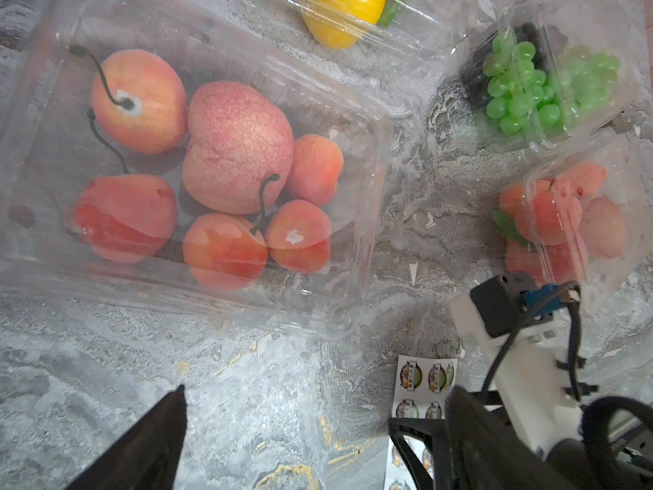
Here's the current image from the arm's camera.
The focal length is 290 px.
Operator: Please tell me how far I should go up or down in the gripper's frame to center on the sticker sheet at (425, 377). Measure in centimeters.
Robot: 13.3 cm down
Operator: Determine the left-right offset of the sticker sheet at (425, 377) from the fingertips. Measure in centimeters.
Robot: 9.7 cm right
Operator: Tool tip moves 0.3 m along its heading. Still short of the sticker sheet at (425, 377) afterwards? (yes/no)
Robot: no
